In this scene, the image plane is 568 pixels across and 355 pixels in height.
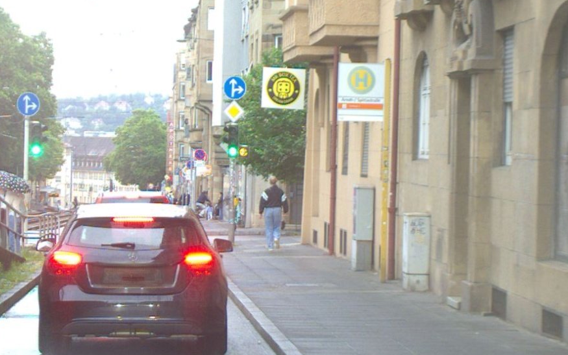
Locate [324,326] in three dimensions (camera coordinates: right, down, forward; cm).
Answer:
(43, 160, 2398)

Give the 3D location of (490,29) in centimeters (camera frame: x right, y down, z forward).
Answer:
(251, -179, 2724)

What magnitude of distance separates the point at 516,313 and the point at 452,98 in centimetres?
818

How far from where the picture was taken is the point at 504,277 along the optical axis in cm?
2629

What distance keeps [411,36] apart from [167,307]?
60.3 feet

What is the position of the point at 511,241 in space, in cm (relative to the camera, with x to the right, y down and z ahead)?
(266, 74, 2628)

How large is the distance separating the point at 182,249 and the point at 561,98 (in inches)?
200

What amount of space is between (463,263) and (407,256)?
17.0 feet

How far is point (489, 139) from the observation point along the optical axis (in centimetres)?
2812

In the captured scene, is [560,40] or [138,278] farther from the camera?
[560,40]

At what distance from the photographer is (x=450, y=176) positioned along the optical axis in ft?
105

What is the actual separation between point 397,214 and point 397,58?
294 cm

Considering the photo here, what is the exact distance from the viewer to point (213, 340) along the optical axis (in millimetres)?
20387

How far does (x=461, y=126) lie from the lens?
3101cm

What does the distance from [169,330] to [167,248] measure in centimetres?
73

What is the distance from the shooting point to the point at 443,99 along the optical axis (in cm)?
3423

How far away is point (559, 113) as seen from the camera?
23.1 meters

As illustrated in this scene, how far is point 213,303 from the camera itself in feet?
65.4

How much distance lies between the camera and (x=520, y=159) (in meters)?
26.2
